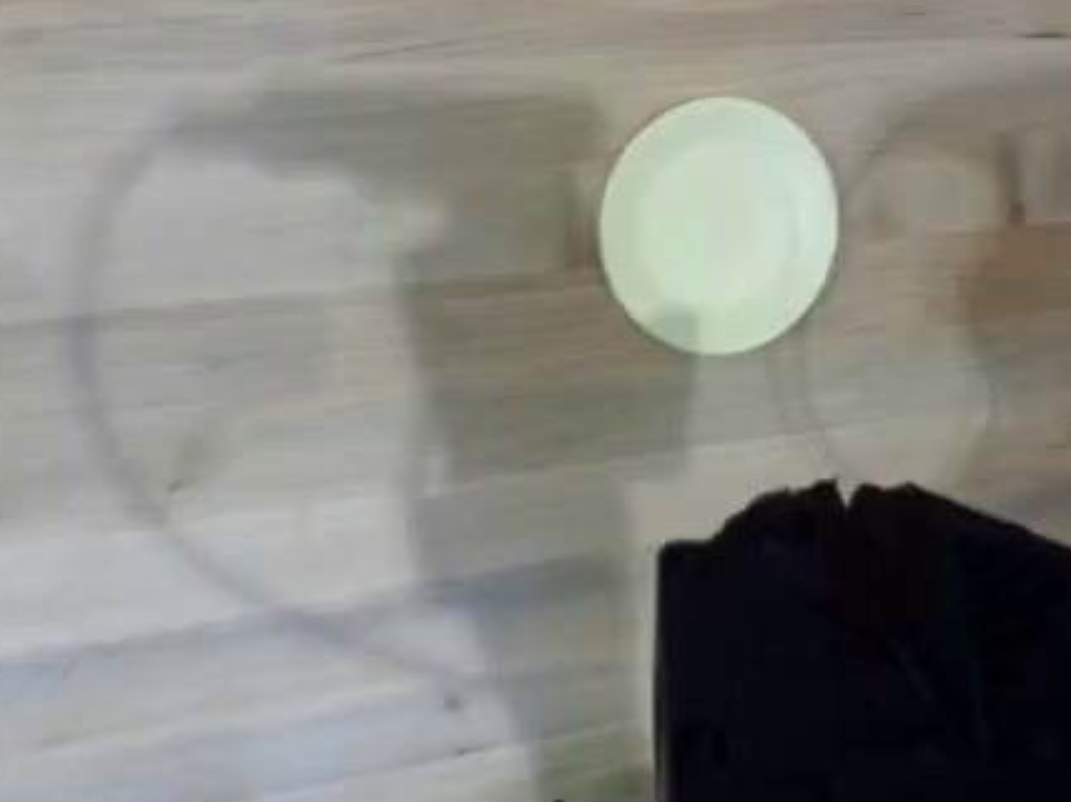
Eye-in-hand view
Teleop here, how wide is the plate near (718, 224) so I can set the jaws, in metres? 0.116 metres.
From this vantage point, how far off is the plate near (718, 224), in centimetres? 42.2 centimetres.
